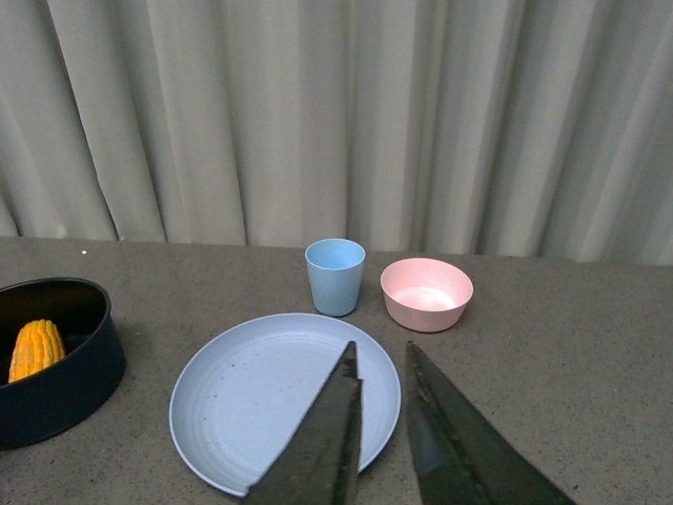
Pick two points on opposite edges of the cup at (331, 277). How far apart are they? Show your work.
Physical size ~ 6.5 cm
Opposite edges: (309, 277), (361, 277)
Apparent size = 361 - 309 = 52 px
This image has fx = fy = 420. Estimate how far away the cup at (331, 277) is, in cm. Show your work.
Distance from the camera = focal length * physical size / apparent size = 420 * 6.5 / 52 = 52.5 cm
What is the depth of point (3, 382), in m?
0.453
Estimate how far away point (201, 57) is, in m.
0.565
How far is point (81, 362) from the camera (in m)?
0.392
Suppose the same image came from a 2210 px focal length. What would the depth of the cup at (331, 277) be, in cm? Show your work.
Distance from the camera = focal length * physical size / apparent size = 2210 * 6.5 / 52 = 276.2 cm
